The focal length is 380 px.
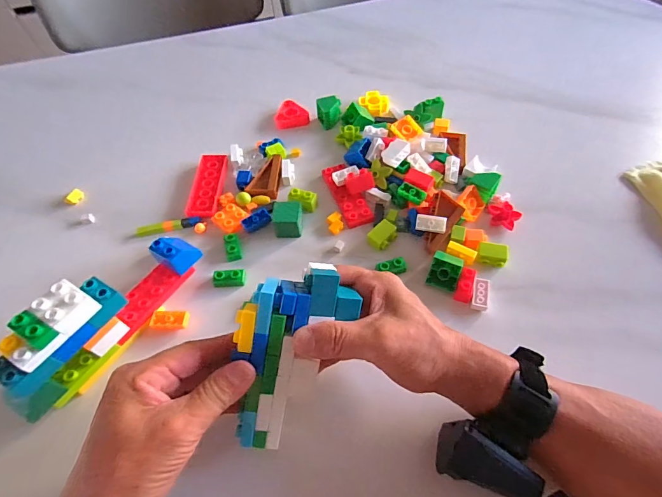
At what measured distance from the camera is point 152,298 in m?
0.39

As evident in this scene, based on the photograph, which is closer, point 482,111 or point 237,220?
point 237,220

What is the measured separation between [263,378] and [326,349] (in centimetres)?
5.6

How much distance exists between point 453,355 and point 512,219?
23.8cm

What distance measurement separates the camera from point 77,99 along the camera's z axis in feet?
2.04

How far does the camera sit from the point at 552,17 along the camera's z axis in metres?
0.73

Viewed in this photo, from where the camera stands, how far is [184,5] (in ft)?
3.36

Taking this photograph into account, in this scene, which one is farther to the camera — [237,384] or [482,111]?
[482,111]

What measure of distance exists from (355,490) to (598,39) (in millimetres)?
895

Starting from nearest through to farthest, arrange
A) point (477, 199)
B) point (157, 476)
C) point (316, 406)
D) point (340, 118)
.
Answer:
1. point (157, 476)
2. point (316, 406)
3. point (477, 199)
4. point (340, 118)

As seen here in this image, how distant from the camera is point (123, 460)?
237 mm

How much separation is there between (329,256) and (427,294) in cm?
11.6

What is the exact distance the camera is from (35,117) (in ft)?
1.92

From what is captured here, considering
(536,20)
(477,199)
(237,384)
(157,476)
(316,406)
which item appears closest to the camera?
(157,476)

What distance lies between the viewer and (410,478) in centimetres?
31.5

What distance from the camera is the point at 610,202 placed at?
0.46 m

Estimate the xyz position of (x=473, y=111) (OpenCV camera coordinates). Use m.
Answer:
(0.226, -0.216, 0.579)

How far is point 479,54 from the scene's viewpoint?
0.65 meters

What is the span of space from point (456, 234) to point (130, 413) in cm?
33.8

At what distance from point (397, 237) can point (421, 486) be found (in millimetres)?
246

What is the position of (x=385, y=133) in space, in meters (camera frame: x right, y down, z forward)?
(0.076, -0.155, 0.510)

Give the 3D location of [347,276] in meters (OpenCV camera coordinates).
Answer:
(0.015, 0.023, 0.307)
